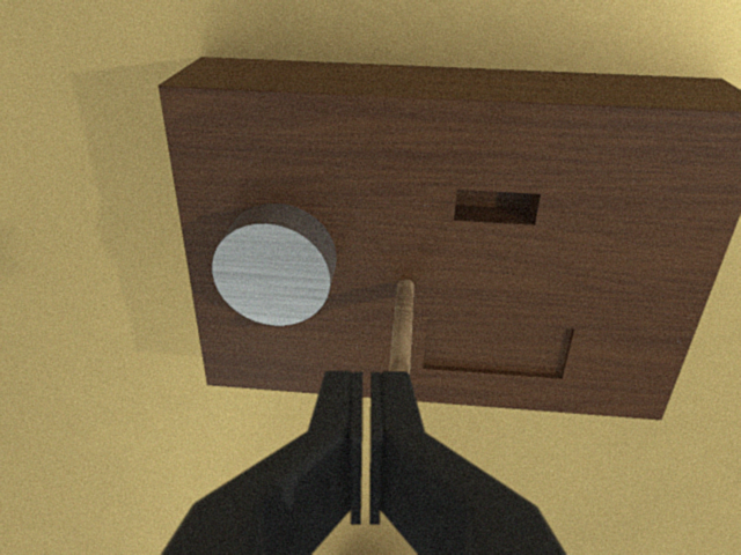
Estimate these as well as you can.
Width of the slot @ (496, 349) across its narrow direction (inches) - 1.1 inches
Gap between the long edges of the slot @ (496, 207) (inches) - 0.5 inches
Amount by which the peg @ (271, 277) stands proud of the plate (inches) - 0.7 inches
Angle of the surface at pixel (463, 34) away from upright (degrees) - 90 deg
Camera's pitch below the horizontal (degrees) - 58 deg
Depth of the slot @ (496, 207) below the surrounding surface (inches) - 0.5 inches
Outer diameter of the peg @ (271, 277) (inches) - 1.8 inches
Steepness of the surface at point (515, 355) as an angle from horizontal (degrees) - 0 deg
